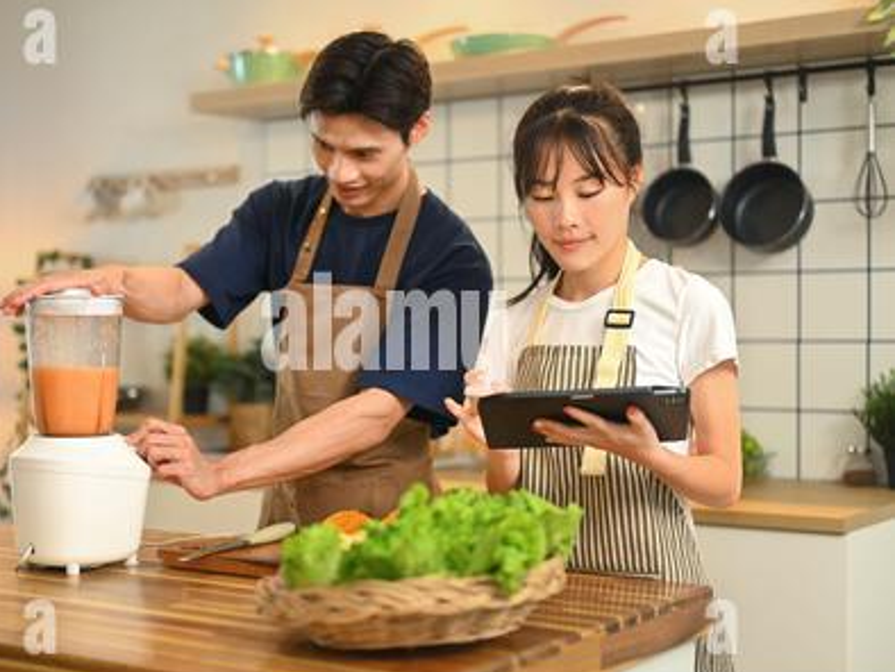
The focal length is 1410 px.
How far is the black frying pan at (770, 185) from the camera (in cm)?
322.3
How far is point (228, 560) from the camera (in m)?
1.823
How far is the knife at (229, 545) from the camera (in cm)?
190.3
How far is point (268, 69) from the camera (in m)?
3.844
